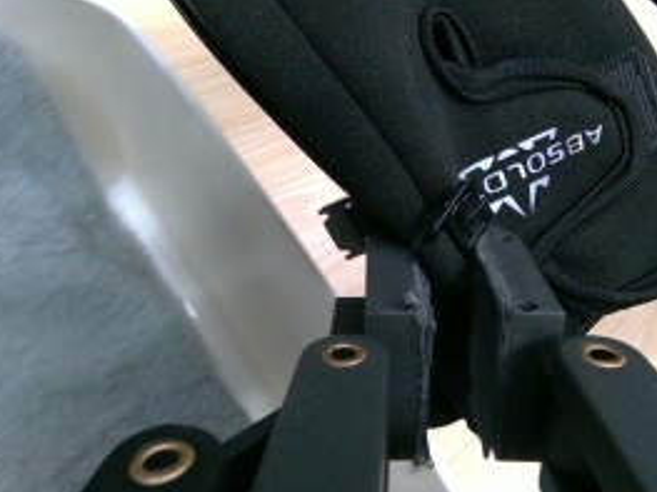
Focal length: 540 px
* **depth at point [53, 186]:** 19.6 centimeters.
* **point [106, 390] depth estimate:** 17.0 centimeters.
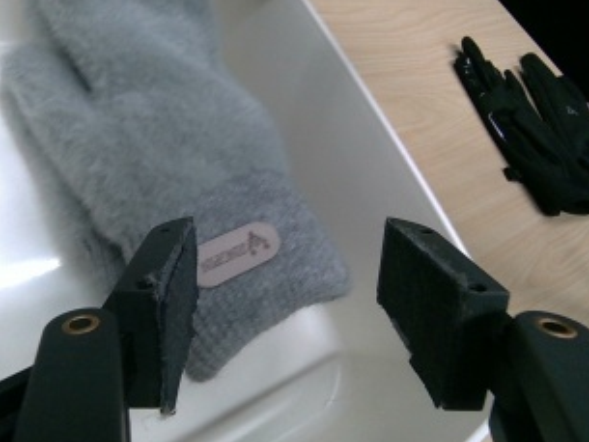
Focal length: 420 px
* **depth at point [230, 78]:** 20.2 centimeters.
* **point [0, 385] depth estimate:** 5.7 centimeters.
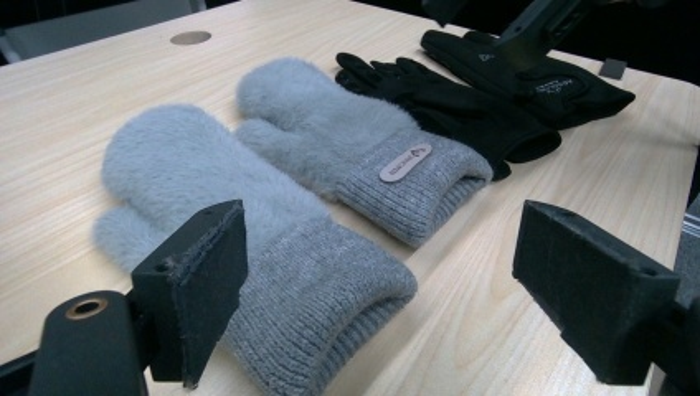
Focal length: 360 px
* **depth at point [489, 274]:** 19.5 centimeters.
* **point [321, 368] depth estimate:** 14.4 centimeters.
